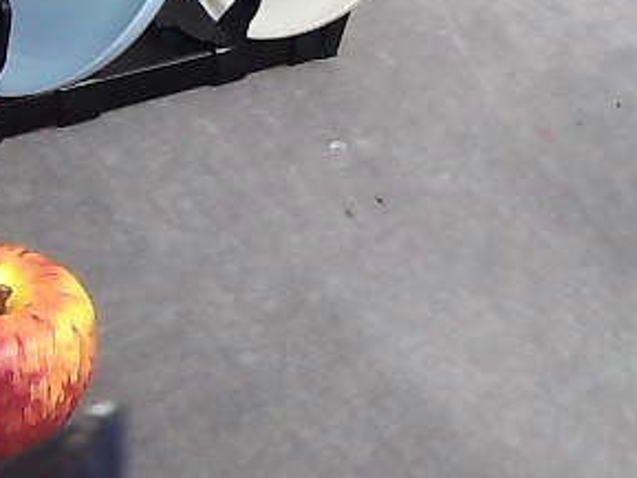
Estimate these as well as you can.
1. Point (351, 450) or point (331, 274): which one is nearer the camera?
point (351, 450)
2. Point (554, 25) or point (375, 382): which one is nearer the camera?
point (375, 382)
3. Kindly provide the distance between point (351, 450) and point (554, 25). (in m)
approx. 0.459 m
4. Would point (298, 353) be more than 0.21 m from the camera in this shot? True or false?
true
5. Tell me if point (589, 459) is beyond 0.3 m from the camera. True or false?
true
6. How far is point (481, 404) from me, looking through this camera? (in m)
approx. 0.475 m
